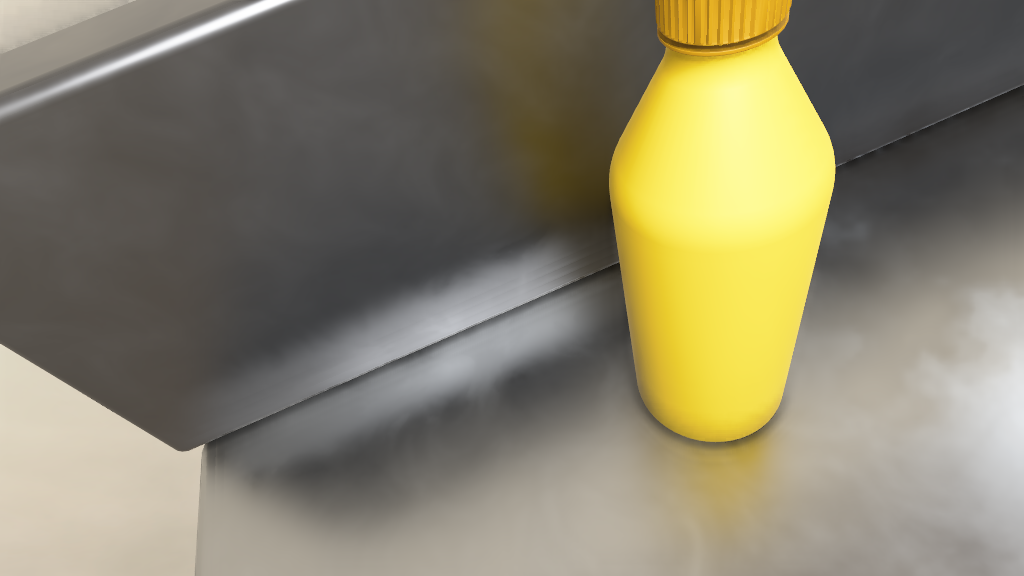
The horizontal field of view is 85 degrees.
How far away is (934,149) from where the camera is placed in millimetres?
447

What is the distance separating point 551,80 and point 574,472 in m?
0.238

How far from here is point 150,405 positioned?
384 mm

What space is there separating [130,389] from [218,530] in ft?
0.373

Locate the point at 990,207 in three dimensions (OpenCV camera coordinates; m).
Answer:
(0.344, -0.058, 0.400)

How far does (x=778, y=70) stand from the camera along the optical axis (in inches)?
7.42

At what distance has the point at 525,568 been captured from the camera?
32.2 cm

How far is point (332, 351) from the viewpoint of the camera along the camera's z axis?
0.406 m

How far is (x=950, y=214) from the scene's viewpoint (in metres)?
0.405

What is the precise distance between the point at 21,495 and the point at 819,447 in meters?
0.702

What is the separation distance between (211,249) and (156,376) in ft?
0.373

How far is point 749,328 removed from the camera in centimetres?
24.8

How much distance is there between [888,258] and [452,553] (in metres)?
0.358

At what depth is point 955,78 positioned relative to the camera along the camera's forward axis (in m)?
0.427

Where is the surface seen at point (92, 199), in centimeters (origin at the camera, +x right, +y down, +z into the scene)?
(-21.0, -4.4, 27.9)

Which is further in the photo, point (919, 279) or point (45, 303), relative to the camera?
point (919, 279)

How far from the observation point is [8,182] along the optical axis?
26.1cm

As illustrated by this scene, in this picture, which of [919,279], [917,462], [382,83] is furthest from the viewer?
[919,279]

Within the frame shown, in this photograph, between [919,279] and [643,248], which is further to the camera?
[919,279]

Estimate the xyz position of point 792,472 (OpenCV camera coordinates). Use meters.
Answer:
(0.161, 0.106, 0.320)

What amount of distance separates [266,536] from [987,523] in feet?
1.376

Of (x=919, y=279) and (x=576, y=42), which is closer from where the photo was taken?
(x=576, y=42)

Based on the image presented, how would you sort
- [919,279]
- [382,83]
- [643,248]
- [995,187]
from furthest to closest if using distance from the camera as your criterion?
[995,187] > [919,279] > [382,83] > [643,248]
